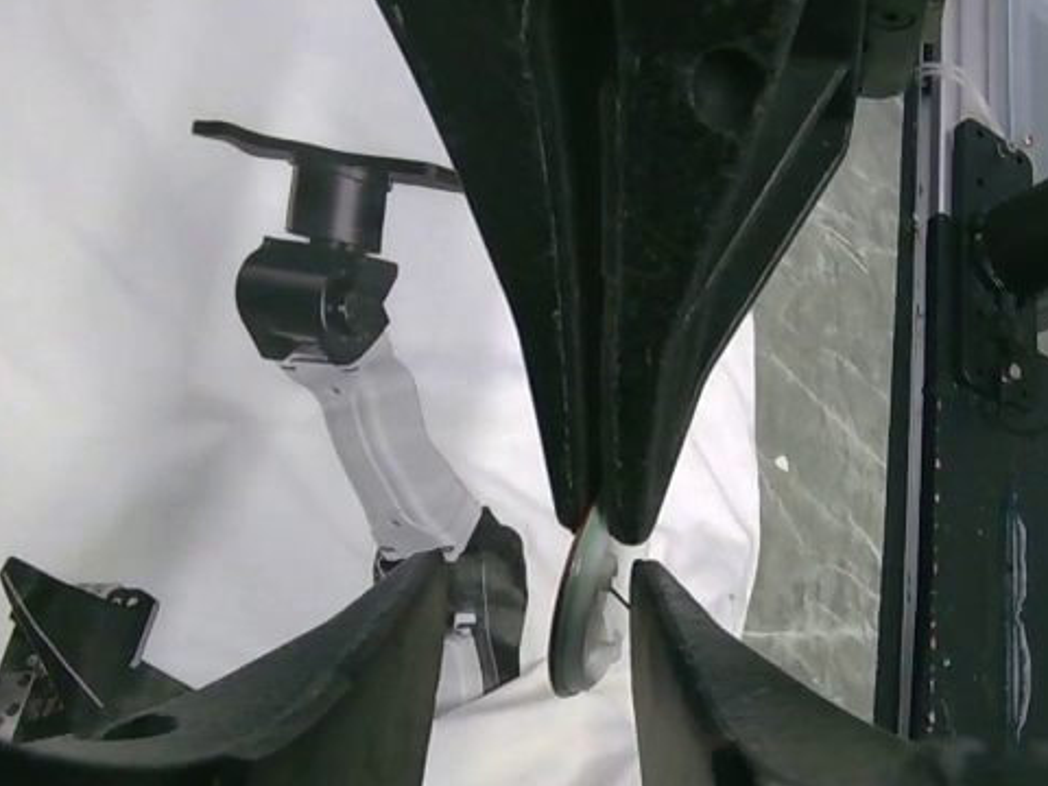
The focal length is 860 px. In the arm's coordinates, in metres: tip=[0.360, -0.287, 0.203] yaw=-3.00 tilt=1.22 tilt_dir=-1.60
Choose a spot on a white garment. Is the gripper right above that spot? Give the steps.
White garment: pixel (84, 418)
Going straight down, the gripper lands at: (535, 578)
Offset right in the image: about -0.092 m
Offset up in the image: about 0.076 m
Image right, in the arm's axes = (cos(yaw), sin(yaw)) = (cos(-3.00), sin(-3.00)) = (-0.990, -0.141)
Image up, in the arm's axes = (-sin(yaw), cos(yaw)) = (0.141, -0.990)
Move = offset right * image right + offset up * image up = -0.092 * (-0.990, -0.141) + 0.076 * (0.141, -0.990) = (0.102, -0.062) m
Goal = tip + move = (0.360, -0.287) + (0.102, -0.062) = (0.462, -0.349) m
Distance to move = sqrt(0.102^2 + (-0.062)^2) = 0.119 m
Lined up (within 0.02 m)? 0.119 >= 0.02, so no
